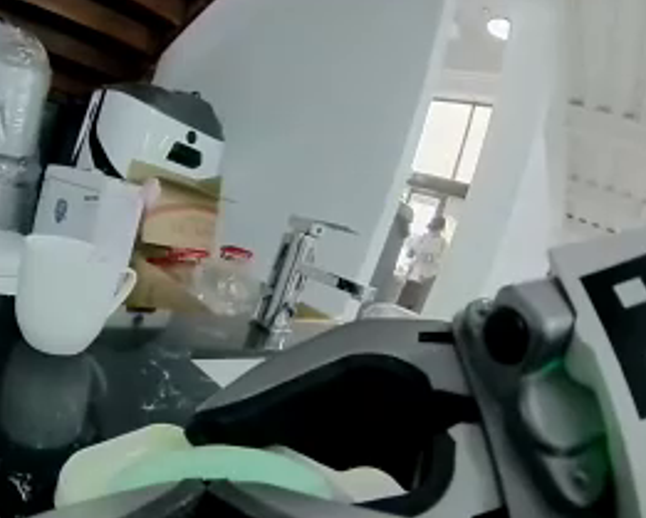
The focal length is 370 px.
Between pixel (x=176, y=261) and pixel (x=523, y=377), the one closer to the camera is pixel (x=523, y=377).
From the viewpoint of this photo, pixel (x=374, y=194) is 1285mm away.
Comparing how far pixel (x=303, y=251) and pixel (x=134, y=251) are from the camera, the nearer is pixel (x=303, y=251).
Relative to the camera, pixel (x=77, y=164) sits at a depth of 1199mm.
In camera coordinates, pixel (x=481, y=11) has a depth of 3533mm.
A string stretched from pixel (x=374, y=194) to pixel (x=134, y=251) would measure 803mm.
